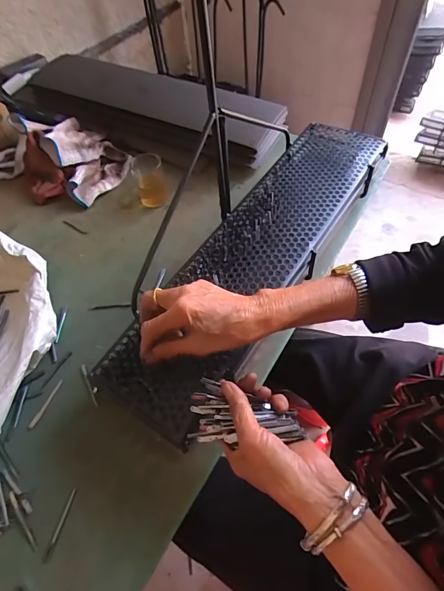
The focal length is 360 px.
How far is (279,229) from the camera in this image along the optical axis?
51.5cm

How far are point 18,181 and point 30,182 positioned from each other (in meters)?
0.036

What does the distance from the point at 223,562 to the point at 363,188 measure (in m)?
0.608

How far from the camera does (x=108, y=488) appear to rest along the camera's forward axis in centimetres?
41.7

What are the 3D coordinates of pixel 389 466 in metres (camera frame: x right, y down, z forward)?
(0.170, 0.174, 0.360)

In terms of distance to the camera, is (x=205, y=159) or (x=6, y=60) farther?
(x=6, y=60)

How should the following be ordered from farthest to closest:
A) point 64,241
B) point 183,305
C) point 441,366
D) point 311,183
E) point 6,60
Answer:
point 6,60, point 64,241, point 311,183, point 441,366, point 183,305

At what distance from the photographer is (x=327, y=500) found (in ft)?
0.897

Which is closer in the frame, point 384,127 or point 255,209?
point 255,209

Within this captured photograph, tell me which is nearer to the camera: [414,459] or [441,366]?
[414,459]

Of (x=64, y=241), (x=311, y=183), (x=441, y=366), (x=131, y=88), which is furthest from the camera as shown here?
(x=131, y=88)

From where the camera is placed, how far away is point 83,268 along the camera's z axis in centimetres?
61.0

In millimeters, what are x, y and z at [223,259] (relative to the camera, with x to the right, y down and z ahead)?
(2, -49, 481)

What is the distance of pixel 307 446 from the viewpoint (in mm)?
316

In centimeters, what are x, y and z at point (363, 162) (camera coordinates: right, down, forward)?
(23.4, -21.9, 58.5)

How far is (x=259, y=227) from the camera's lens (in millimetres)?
512

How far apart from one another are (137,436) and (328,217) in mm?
398

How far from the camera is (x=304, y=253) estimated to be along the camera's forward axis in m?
0.488

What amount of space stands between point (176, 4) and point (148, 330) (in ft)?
4.873

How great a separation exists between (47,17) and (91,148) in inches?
25.45

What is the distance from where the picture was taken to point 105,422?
456 millimetres

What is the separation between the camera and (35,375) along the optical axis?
0.493 metres

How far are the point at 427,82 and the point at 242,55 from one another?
1.215 metres
